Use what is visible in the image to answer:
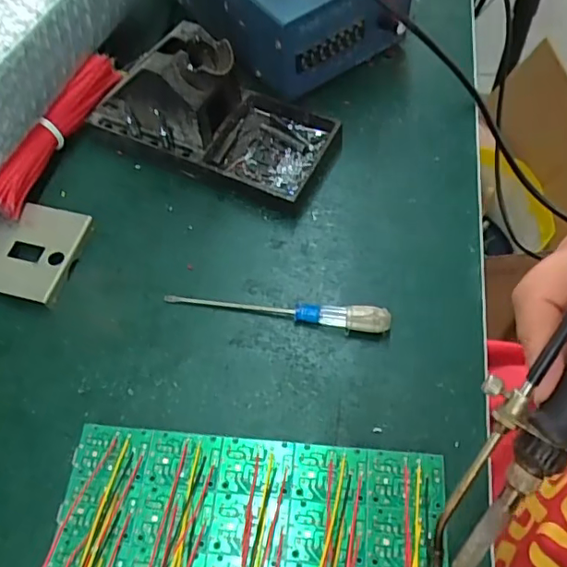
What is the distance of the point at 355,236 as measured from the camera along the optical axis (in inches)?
13.38

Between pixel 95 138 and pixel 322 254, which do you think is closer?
pixel 322 254

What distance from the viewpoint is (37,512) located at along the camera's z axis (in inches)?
10.51

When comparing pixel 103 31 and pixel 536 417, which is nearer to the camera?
pixel 536 417

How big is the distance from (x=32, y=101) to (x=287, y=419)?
252mm

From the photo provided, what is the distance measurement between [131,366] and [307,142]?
0.608 ft

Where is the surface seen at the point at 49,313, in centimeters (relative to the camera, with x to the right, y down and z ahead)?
(-13.6, 1.7, 32.0)

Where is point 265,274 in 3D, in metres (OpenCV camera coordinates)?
(-0.011, -0.005, 0.329)

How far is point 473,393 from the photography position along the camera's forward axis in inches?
11.27

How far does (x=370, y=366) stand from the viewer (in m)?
0.298

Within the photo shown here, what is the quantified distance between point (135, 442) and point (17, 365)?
0.093 m

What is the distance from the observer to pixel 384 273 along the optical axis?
0.325 meters

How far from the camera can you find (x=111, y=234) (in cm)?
34.7

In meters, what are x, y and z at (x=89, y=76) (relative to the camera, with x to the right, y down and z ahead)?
(-0.133, -0.142, 0.377)

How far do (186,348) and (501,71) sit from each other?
142.7 cm

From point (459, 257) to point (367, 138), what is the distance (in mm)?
111

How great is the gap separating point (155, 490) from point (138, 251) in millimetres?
146

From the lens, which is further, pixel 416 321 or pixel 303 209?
pixel 303 209

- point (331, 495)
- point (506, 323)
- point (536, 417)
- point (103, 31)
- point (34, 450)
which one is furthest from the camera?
point (506, 323)

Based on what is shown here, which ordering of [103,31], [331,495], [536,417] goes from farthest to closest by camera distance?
[103,31]
[331,495]
[536,417]

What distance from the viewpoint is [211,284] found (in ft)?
1.067

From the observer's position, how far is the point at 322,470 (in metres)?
0.259

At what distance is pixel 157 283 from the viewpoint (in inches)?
12.94
